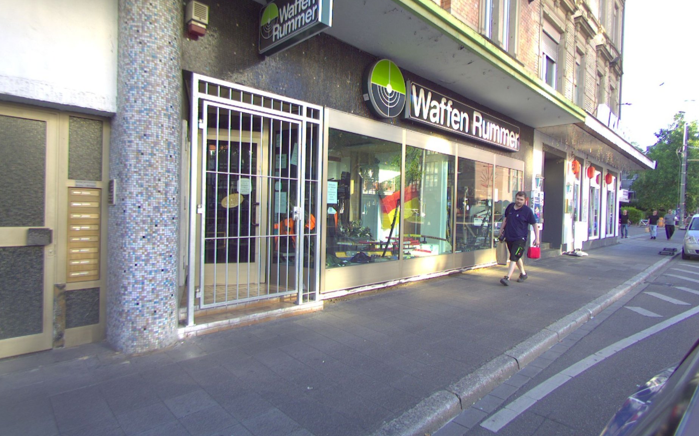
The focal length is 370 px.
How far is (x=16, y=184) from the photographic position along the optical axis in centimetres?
326

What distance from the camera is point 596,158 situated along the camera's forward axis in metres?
15.4

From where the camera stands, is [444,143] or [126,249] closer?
[126,249]

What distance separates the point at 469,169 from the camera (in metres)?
10.7

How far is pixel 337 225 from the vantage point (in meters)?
7.36

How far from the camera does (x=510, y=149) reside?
30.6ft

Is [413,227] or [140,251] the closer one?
[140,251]

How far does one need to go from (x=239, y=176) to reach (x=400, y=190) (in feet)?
13.0

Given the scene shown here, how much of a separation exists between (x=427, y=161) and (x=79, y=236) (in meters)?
6.21

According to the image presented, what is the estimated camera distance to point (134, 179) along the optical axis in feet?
11.2

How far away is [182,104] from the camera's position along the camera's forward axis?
12.9 feet

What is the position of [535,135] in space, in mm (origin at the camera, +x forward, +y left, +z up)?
(10615, -5225, 2234)

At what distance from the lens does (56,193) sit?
3.47 meters

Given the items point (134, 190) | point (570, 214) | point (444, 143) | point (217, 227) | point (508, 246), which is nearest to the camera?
point (134, 190)

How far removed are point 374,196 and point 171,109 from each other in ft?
14.7

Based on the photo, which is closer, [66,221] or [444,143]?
[66,221]

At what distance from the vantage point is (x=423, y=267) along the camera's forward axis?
681 cm

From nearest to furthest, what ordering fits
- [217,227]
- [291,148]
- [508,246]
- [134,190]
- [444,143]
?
[134,190], [291,148], [444,143], [508,246], [217,227]

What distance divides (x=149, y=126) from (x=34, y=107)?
3.42 feet

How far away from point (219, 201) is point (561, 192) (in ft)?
36.6

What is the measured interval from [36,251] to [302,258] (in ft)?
8.99

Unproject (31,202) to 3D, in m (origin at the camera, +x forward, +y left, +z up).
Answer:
(3.37, 2.92, 0.14)

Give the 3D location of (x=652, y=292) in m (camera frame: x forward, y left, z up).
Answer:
(7.31, -5.77, -1.37)
